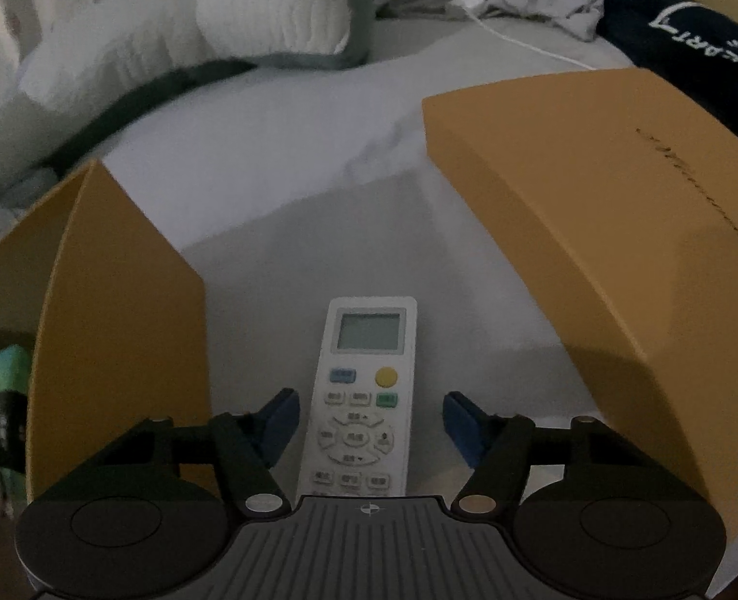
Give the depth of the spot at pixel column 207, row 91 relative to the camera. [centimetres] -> 42.4 centimetres
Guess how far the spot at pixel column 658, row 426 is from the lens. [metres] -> 0.096 metres
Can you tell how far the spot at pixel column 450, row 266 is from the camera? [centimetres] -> 19.1 centimetres
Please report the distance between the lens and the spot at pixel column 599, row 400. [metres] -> 0.135 metres
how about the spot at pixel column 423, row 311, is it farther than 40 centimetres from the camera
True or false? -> False
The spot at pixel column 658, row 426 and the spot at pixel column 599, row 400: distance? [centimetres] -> 3.9 centimetres
